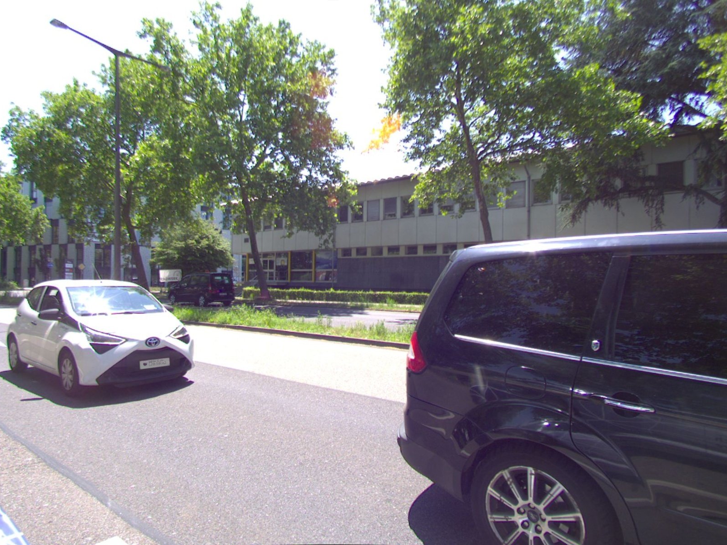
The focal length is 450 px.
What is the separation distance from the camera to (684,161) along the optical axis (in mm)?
22988

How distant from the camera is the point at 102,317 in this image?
20.4ft

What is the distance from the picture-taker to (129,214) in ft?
111

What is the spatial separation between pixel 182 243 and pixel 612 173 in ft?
137

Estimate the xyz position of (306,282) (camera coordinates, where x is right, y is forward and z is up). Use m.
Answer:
(-5.05, 39.47, -0.85)

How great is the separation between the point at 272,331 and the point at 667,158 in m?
21.8

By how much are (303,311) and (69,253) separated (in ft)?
196

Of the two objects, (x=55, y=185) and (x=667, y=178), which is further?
(x=55, y=185)

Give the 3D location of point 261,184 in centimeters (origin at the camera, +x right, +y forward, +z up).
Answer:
(-585, 2573, 490)

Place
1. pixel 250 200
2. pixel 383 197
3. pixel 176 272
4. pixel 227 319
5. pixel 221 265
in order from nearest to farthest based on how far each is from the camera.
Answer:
pixel 227 319 → pixel 250 200 → pixel 383 197 → pixel 176 272 → pixel 221 265

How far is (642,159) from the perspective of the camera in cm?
2139

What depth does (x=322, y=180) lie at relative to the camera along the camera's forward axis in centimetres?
2764

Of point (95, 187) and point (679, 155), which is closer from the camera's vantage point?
point (679, 155)

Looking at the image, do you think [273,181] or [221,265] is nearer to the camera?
[273,181]

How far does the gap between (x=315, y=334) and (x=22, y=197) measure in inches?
2688

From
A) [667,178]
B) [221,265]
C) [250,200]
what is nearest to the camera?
[667,178]

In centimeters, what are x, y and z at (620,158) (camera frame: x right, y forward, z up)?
(886, 1622, 384)

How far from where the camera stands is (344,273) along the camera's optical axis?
3619 centimetres

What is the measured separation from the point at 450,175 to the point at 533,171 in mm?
9889

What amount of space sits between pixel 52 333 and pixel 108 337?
0.81 meters

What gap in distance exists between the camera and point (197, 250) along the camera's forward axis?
154ft

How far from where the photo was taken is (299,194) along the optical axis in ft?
80.5

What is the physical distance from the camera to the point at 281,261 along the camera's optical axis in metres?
41.1
